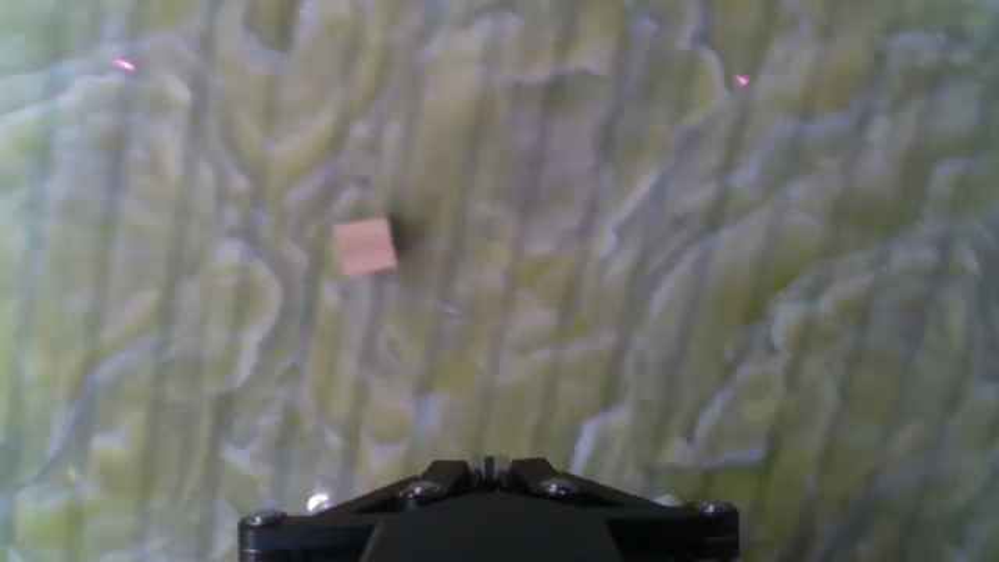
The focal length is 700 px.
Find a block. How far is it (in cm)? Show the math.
Pixel: (366, 247)
Endpoints: (339, 252), (392, 241)
Apparent size = √((392 − 339)² + (252 − 241)²) = 54 px
Physical size ≈ 3.1 cm
Depth = focal length × physical size / apparent size = 700 × 3.1 / 54 = 40.2 cm
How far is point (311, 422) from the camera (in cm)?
43.6
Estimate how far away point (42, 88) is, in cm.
37.2
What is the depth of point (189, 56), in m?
0.381
